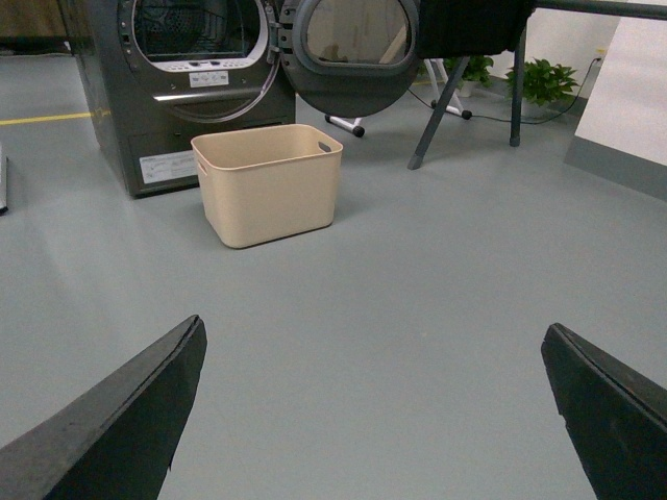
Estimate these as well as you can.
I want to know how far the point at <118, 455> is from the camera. The camera is 6.8 cm from the point at <118, 455>.
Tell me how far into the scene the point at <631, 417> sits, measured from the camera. Roughly 7.4 cm.
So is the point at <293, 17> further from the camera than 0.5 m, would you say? yes
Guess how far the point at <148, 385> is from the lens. I'd say 7.5 cm.
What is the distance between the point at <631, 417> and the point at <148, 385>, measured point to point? Estimated: 8.7 cm.
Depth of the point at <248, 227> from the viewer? That's 110.6 cm.
